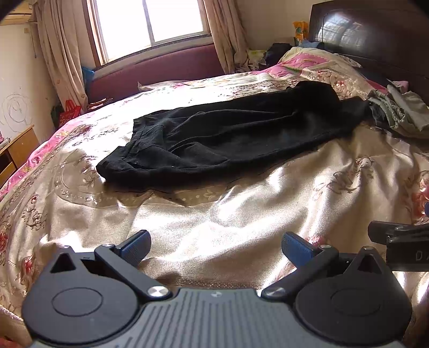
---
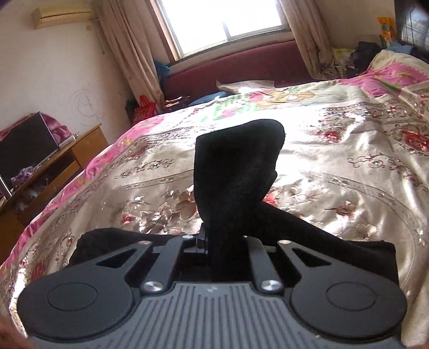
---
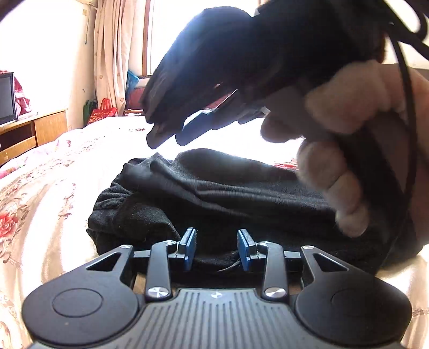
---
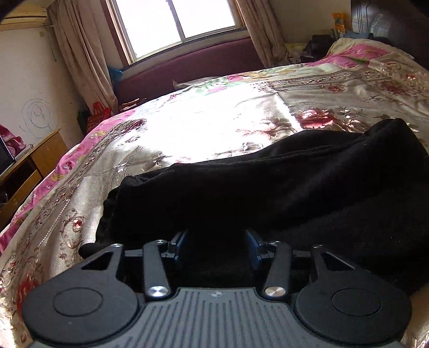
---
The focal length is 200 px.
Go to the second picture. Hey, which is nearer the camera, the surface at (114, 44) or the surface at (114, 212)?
the surface at (114, 212)

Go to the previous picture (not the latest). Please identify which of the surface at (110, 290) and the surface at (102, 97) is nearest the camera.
the surface at (110, 290)

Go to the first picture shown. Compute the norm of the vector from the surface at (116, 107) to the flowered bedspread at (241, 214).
about 1124 mm

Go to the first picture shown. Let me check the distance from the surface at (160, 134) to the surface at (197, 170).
about 177 mm

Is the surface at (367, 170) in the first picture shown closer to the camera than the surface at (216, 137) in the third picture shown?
yes

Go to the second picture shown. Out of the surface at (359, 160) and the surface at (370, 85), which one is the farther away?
the surface at (370, 85)

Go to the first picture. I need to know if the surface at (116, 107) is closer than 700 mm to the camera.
no

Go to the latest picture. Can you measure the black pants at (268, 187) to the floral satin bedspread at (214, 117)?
about 366 mm

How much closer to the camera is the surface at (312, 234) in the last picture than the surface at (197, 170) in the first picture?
167 mm

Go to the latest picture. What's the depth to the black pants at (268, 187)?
about 163 mm

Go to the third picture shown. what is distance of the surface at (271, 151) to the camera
about 558 mm

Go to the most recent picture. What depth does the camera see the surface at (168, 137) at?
about 440 mm

